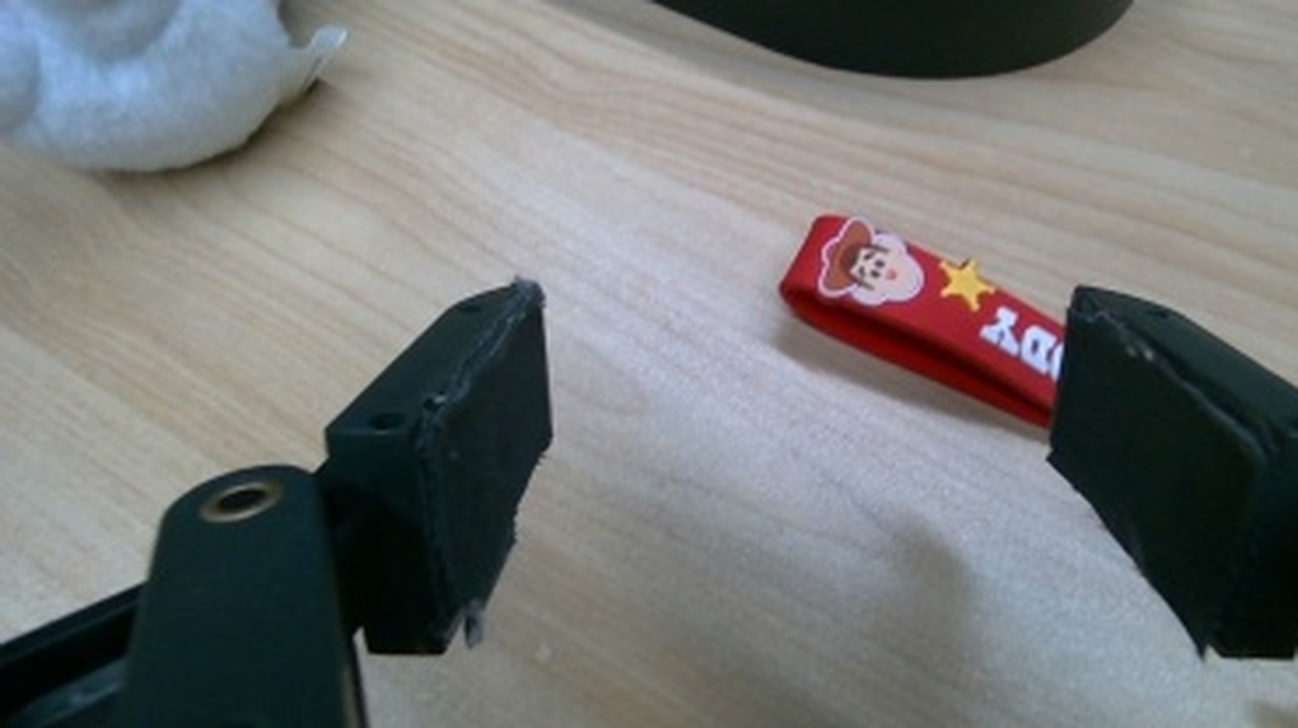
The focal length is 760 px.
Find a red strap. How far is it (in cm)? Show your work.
Location: (939, 316)
Edges: (907, 369), (953, 260)
Span in the image = √((953 - 907)² + (369 - 260)²) = 118 px
Actual span ≈ 2.1 cm
Distance = focal length · actual span / span in the image = 760 · 2.1 / 118 = 13.5 cm
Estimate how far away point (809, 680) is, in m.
0.108
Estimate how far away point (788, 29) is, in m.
0.176
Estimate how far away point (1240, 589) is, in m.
0.070
